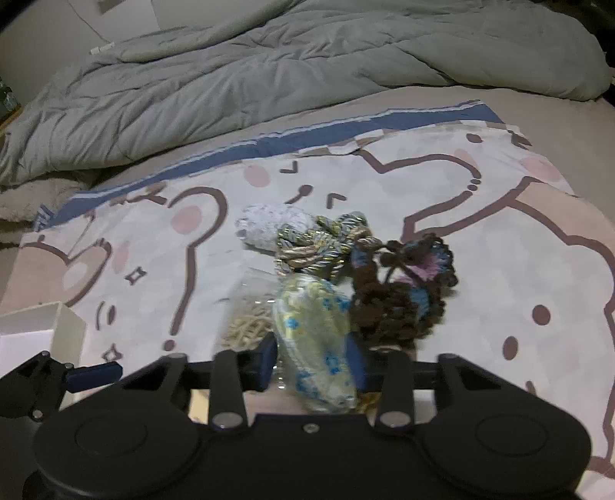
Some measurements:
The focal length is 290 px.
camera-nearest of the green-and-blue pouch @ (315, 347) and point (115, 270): the green-and-blue pouch @ (315, 347)
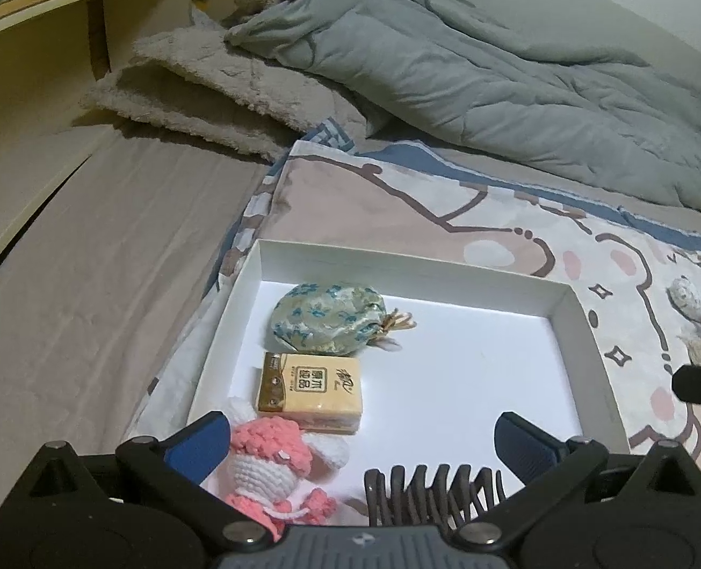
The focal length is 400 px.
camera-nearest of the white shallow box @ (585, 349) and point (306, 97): the white shallow box @ (585, 349)
